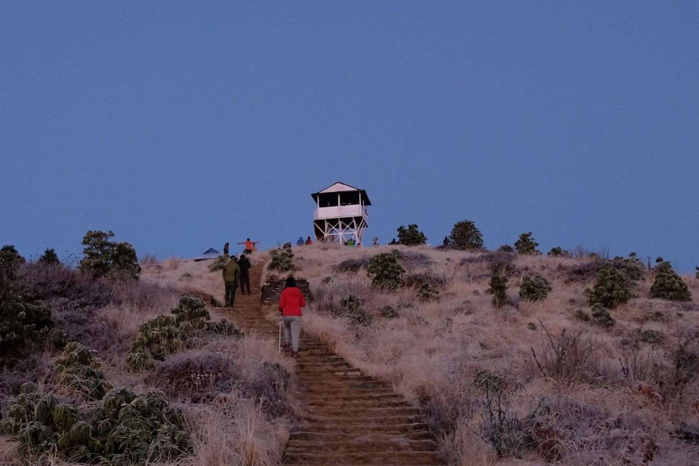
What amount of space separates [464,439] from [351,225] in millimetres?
55250

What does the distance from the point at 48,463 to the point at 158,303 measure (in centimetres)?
1162

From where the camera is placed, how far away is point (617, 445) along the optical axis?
22.6ft

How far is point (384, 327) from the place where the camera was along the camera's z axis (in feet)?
63.3

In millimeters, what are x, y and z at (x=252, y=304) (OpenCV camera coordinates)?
(-3806, 2830, 24879)

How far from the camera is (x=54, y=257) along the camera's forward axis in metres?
20.9

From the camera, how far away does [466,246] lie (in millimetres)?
47667

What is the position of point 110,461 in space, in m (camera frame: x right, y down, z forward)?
(-2.76, 2.64, 7.08)

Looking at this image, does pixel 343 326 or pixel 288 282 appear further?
pixel 343 326

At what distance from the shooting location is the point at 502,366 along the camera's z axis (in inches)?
494

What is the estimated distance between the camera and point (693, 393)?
11375mm

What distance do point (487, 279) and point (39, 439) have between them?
85.3 feet

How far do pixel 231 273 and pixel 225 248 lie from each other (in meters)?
3.25

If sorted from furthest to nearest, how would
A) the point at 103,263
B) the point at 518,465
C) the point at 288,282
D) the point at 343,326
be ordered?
the point at 103,263 → the point at 343,326 → the point at 288,282 → the point at 518,465

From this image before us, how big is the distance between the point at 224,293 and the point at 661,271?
1849cm

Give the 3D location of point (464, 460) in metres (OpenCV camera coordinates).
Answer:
(1.36, 2.71, 7.60)

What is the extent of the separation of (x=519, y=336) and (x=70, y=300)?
1201cm

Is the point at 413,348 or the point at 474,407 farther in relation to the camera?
the point at 413,348

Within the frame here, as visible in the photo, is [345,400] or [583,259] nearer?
[345,400]

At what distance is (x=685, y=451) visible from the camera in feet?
24.9

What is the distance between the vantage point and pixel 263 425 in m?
8.73

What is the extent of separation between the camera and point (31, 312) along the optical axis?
1189 centimetres

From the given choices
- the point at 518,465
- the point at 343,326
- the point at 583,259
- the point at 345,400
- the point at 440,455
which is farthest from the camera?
the point at 583,259
